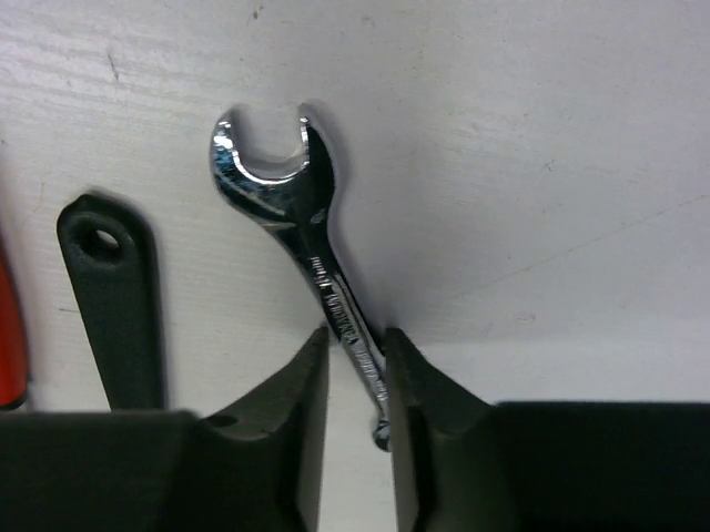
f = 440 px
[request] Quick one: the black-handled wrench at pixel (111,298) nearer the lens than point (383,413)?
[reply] yep
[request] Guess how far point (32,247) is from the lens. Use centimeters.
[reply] 12.4 cm
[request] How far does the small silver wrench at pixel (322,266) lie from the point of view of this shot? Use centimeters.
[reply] 12.3 cm
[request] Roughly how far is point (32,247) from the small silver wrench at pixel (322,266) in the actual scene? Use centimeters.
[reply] 8.4 cm
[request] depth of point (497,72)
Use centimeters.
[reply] 9.1 cm
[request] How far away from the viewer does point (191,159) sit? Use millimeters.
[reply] 105 mm
